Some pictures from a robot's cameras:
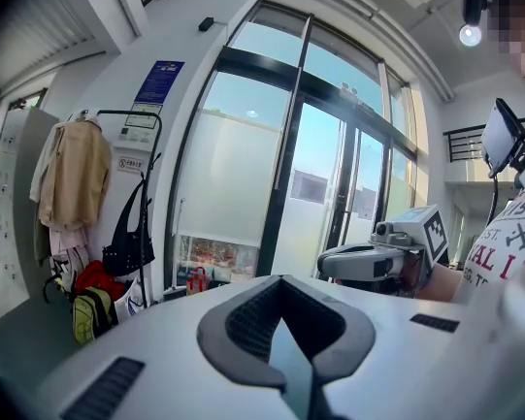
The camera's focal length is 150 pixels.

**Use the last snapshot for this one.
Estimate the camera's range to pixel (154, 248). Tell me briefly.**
Around 1.09 metres.

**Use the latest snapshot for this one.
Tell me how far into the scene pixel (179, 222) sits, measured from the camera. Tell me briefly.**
Pixel (179, 222) sits about 1.16 metres away.

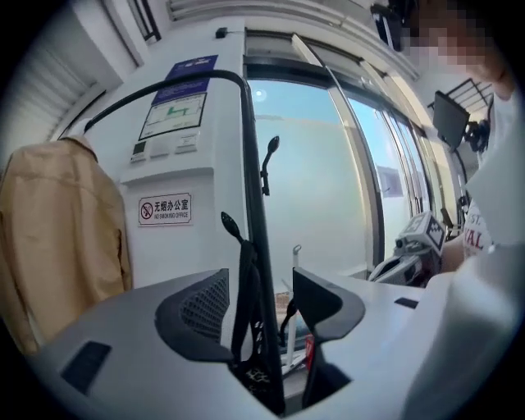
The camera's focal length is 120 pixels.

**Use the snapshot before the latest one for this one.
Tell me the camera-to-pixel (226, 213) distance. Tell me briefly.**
That's 1.45 metres.

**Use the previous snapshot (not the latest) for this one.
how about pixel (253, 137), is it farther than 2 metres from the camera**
Nope.

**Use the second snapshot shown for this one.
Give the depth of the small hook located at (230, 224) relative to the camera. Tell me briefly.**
0.18 metres.

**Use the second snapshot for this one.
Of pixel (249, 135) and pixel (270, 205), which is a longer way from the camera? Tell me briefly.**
Probably pixel (270, 205).

